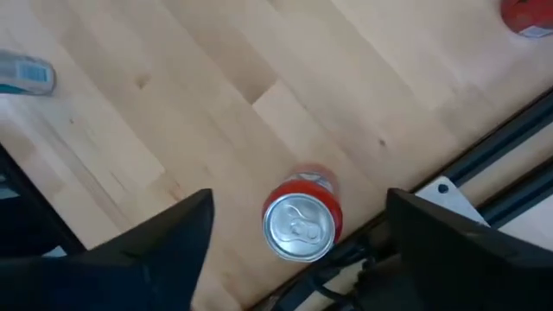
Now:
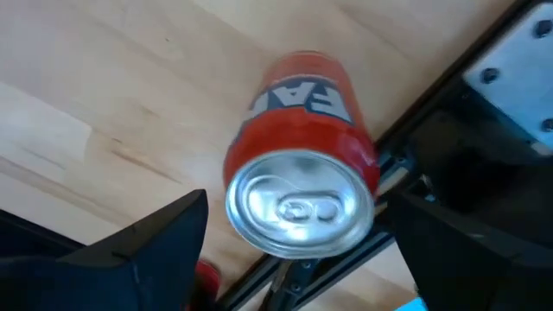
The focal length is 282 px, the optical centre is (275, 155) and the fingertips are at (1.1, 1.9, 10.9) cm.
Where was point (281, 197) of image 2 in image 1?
[294, 216]
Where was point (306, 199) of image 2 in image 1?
[305, 223]
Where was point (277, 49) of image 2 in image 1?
[301, 158]
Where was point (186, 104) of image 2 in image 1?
[232, 174]
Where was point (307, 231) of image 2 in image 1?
[298, 245]
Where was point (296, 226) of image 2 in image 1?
[294, 239]
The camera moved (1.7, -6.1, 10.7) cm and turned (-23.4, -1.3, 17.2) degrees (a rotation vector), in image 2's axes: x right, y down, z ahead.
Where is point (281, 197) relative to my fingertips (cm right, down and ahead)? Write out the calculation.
Match in image 1: (294, 216)
Lens distortion: small
Corrected for the turn = (294, 216) rotated by (23.4, 1.3, -17.2) degrees = (300, 91)
Disparity in y = 91 − 197 = -106 px
Pixels from centre = 91 − 155 = -64 px
Depth = (focal length × move down − pixels from centre × move ahead) / disparity = (282 × (-6.1) − (-64) × 10.7) / (-106) = (-1720.2 − (-684.8)) / (-106) = -1035.4 / (-106) = 9.8 cm
Right of the camera = (x − centre x) × depth / focal length = (281 − 275) × 9.8 / 282 = 0.2 cm
Down from the camera = (y − centre y) × depth / focal length = (197 − 155) × 9.8 / 282 = 1.5 cm
From the fingertips = (right, down, depth) − fingertips = (0.2, 1.5, 9.8) − (1.1, 1.9, 10.9) = (-0.9, -0.4, -1.1) cm
Between the fingers? yes
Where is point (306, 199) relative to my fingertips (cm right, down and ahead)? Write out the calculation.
Match in image 1: (305, 223)
Lens distortion: small
Corrected for the turn = (305, 223) rotated by (23.4, 1.3, -17.2) degrees = (313, 95)
Disparity in y = 95 − 199 = -104 px
Pixels from centre = 95 − 155 = -60 px
Depth = (focal length × move down − pixels from centre × move ahead) / disparity = (282 × (-6.1) − (-60) × 10.7) / (-104) = (-1720.2 − (-642)) / (-104) = -1078.2 / (-104) = 10.4 cm
Right of the camera = (x − centre x) × depth / focal length = (306 − 275) × 10.4 / 282 = 1.1 cm
Down from the camera = (y − centre y) × depth / focal length = (199 − 155) × 10.4 / 282 = 1.6 cm
From the fingertips = (right, down, depth) − fingertips = (1.1, 1.6, 10.4) − (1.1, 1.9, 10.9) = (0.0, -0.3, -0.5) cm
Between the fingers? yes
